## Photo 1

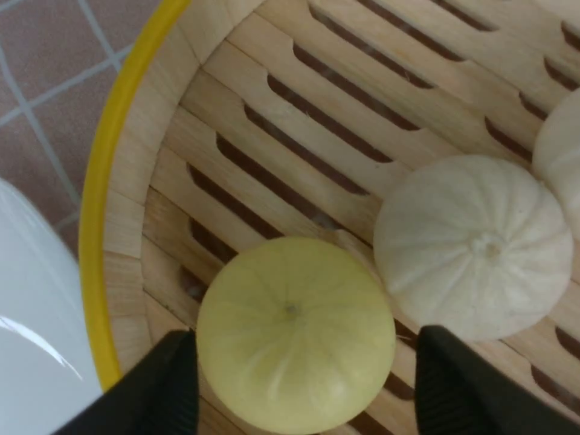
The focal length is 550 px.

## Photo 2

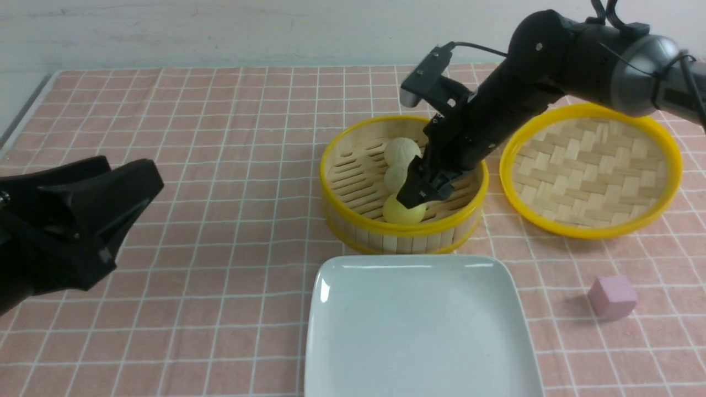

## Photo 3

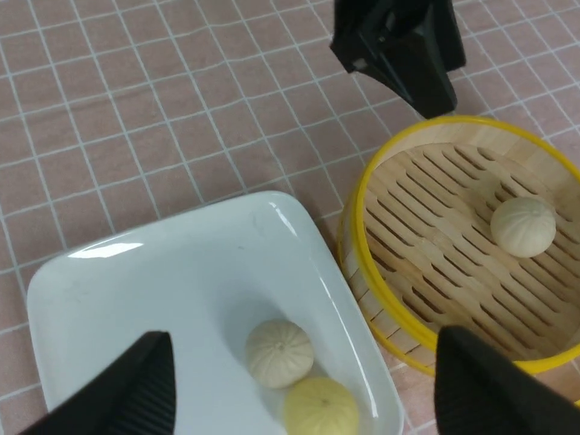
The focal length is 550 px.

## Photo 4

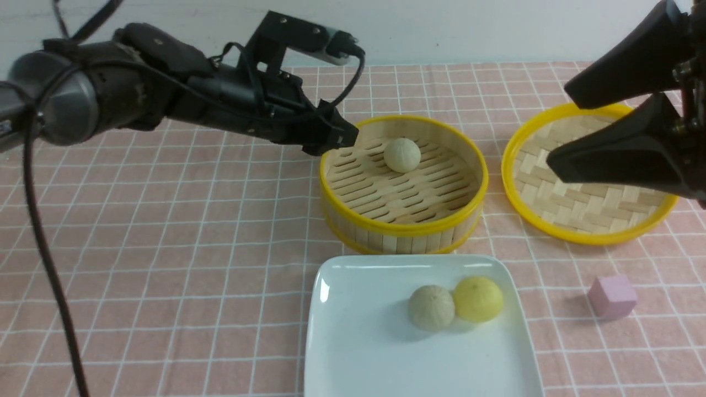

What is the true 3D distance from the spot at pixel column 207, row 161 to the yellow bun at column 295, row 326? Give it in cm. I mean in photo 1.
7.2
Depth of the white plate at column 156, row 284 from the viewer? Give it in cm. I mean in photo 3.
44.8
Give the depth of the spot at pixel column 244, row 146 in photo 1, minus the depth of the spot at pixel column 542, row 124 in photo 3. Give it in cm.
-40.4
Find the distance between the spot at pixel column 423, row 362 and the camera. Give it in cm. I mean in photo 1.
11.1
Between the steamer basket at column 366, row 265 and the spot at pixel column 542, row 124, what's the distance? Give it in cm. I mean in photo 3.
30.3
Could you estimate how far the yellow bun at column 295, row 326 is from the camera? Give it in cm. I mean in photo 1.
14.1
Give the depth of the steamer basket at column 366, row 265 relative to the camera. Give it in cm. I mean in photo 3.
41.8
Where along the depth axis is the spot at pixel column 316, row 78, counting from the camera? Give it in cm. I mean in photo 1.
19.0
